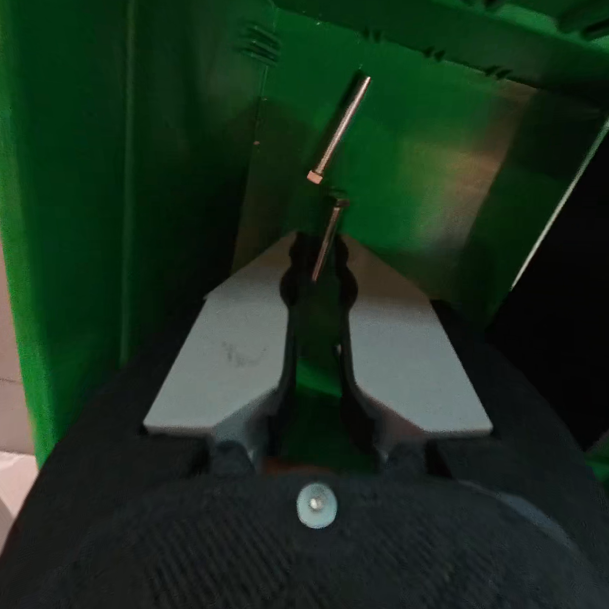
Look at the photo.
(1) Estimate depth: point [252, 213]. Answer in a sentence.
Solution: The camera is separated from point [252, 213] by 15.8 cm.
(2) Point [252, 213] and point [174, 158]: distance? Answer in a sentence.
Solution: The estimated distance from point [174, 158] to point [252, 213] is 6.5 cm.
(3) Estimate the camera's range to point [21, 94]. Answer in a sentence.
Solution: The distance between the lens and point [21, 94] is 5.3 cm.
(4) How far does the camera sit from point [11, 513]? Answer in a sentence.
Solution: The range from the camera to point [11, 513] is 36.4 cm.
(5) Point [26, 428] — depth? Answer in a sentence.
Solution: In camera coordinates, point [26, 428] has a depth of 28.7 cm.
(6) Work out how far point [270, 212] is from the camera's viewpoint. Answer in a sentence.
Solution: From the viewpoint of this photo, point [270, 212] is 15.6 cm away.
